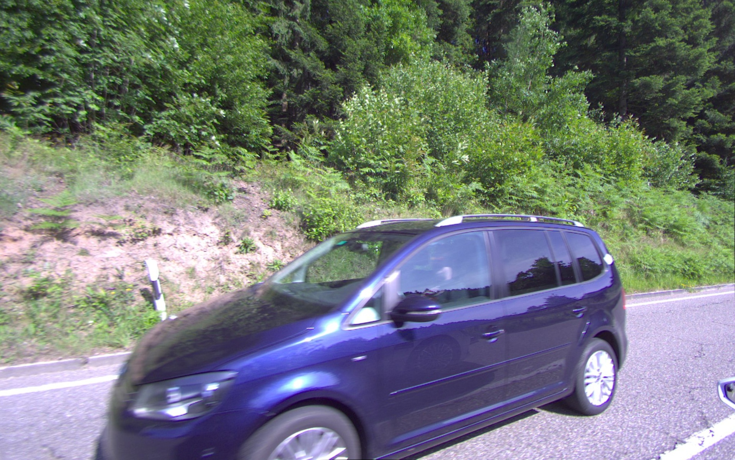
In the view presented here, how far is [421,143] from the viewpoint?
1012 centimetres

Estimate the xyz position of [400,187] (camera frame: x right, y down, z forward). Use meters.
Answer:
(0.74, -1.07, 9.29)

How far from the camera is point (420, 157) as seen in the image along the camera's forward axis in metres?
10.8

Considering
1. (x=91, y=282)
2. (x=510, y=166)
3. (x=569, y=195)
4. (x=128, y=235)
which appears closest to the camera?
(x=91, y=282)

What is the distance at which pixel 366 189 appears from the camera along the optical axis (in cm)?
915

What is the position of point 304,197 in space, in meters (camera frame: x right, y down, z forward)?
(-1.42, -0.74, 8.20)

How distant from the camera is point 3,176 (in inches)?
220

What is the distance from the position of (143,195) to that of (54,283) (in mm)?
2108

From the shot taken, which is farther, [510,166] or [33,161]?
[510,166]

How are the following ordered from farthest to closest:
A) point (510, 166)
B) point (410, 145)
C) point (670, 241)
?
1. point (670, 241)
2. point (510, 166)
3. point (410, 145)

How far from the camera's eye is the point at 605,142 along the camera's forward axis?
47.9 feet

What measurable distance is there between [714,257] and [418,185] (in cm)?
1047

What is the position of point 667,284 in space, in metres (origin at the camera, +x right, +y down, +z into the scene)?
(8.42, 1.41, 10.69)

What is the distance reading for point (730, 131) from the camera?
71.2 ft

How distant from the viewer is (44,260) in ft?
16.6

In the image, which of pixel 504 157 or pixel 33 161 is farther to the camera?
pixel 504 157

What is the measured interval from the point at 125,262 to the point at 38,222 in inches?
47.7

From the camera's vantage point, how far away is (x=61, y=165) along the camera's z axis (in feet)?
20.6

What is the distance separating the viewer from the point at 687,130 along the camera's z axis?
74.2 ft

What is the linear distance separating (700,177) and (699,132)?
9.81 feet

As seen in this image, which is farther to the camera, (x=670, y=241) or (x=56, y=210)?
(x=670, y=241)

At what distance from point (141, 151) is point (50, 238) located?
334 centimetres

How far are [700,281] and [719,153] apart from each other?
16.9m
